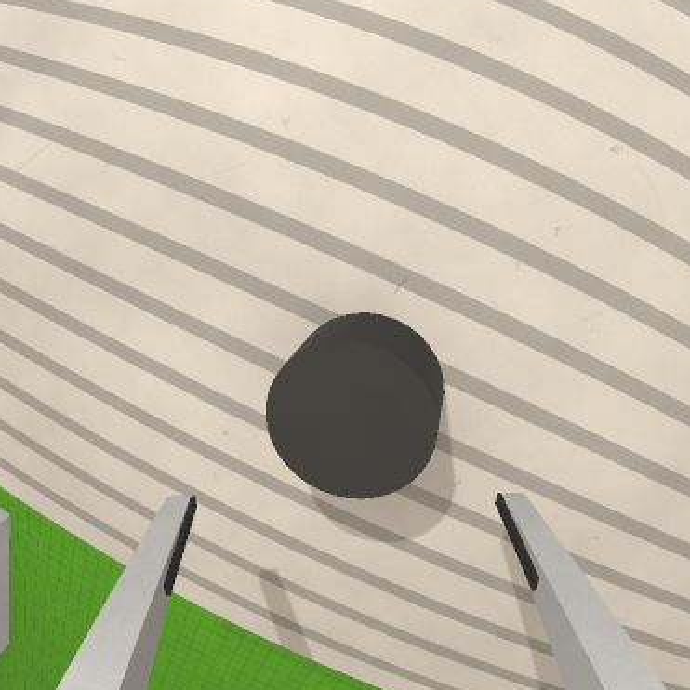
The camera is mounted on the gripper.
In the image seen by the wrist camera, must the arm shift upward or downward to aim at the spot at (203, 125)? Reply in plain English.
Move up in the image.
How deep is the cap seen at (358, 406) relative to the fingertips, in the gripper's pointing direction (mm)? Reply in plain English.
Something like 9mm.
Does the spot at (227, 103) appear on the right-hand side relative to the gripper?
No.
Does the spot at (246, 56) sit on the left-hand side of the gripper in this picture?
Yes.
